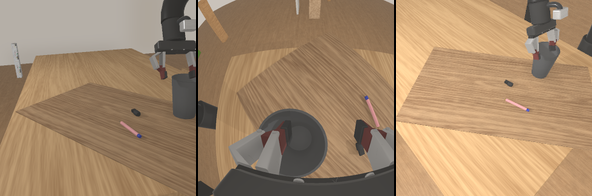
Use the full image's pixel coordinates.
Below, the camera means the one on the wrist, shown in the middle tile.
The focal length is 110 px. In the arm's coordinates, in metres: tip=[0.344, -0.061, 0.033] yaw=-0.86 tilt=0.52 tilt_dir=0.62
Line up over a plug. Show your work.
Plug: pixel (360, 149)
Going straight down, the gripper lands at: (323, 130)
Error right in the image: about 0.097 m
Error up in the image: about -0.049 m
Image right, in the arm's axes = (cos(yaw), sin(yaw)) = (cos(-0.86), sin(-0.86)) = (0.652, -0.758)
Image up, in the arm's axes = (-sin(yaw), cos(yaw)) = (0.758, 0.652)
Move = error right * image right + error up * image up = 0.097 * (0.652, -0.758) + (-0.049) * (0.758, 0.652) = (0.026, -0.105) m
Goal = tip + move = (0.344, -0.061) + (0.026, -0.105) = (0.370, -0.166) m
Distance to move = sqrt(0.026^2 + (-0.105)^2) = 0.108 m
Lined up before moving (within 0.02 m)? 0.108 >= 0.02, so no
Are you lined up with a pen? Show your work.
Pen: pixel (372, 112)
Going straight down, the gripper lands at: (323, 130)
Error right in the image: about 0.141 m
Error up in the image: about 0.036 m
Image right, in the arm's axes = (cos(yaw), sin(yaw)) = (cos(-0.86), sin(-0.86)) = (0.652, -0.758)
Image up, in the arm's axes = (-sin(yaw), cos(yaw)) = (0.758, 0.652)
Move = error right * image right + error up * image up = 0.141 * (0.652, -0.758) + 0.036 * (0.758, 0.652) = (0.119, -0.083) m
Goal = tip + move = (0.344, -0.061) + (0.119, -0.083) = (0.463, -0.144) m
Distance to move = sqrt(0.119^2 + (-0.083)^2) = 0.145 m
Lined up (within 0.02 m)? 0.145 >= 0.02, so no
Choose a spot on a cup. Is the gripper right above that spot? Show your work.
Cup: pixel (301, 141)
Going straight down, the gripper lands at: (323, 130)
Error right in the image: about -0.032 m
Error up in the image: about -0.024 m
Image right, in the arm's axes = (cos(yaw), sin(yaw)) = (cos(-0.86), sin(-0.86)) = (0.652, -0.758)
Image up, in the arm's axes = (-sin(yaw), cos(yaw)) = (0.758, 0.652)
Move = error right * image right + error up * image up = -0.032 * (0.652, -0.758) + (-0.024) * (0.758, 0.652) = (-0.039, 0.009) m
Goal = tip + move = (0.344, -0.061) + (-0.039, 0.009) = (0.305, -0.052) m
Distance to move = sqrt((-0.039)^2 + 0.009^2) = 0.040 m
Lined up (within 0.02 m)? 0.040 >= 0.02, so no
